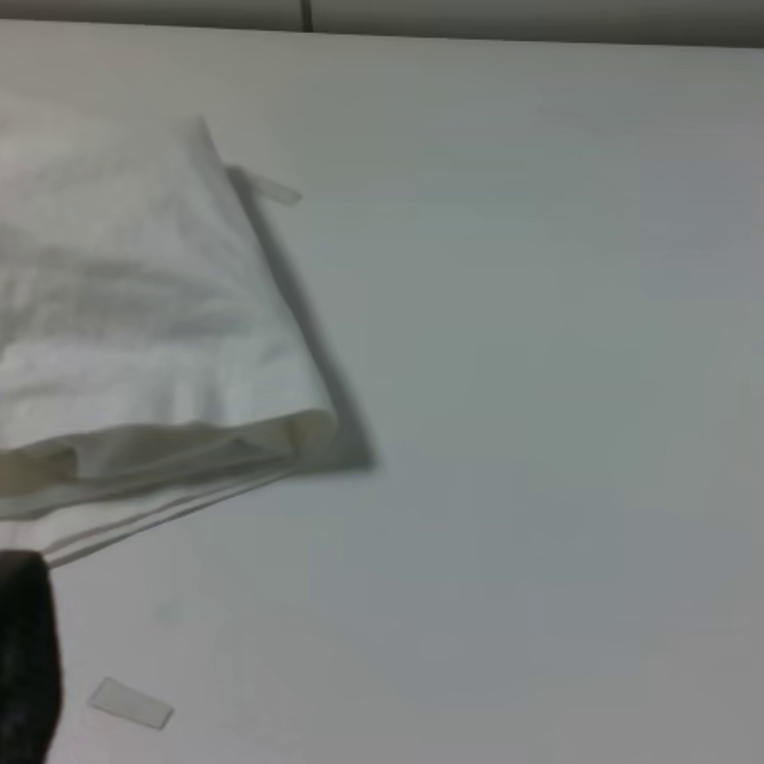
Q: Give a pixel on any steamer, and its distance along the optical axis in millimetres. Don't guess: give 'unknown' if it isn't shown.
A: unknown
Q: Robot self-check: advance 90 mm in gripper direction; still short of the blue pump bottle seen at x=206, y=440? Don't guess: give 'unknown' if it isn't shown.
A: unknown
